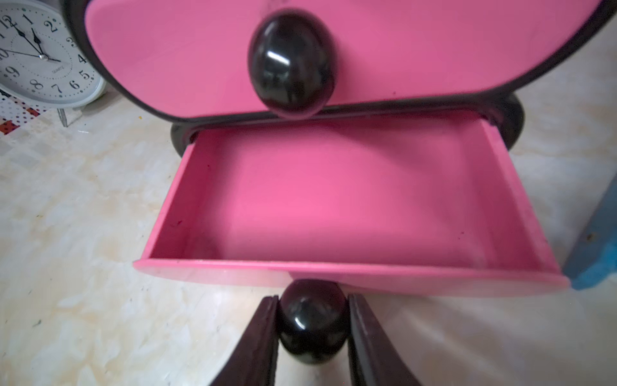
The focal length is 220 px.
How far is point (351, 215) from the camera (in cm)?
12.6
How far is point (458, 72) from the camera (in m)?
0.083
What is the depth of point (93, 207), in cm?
19.6
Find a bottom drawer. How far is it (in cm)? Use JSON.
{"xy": [388, 203], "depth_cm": 12.5}
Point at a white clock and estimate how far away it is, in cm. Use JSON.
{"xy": [74, 86], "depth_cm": 27.1}
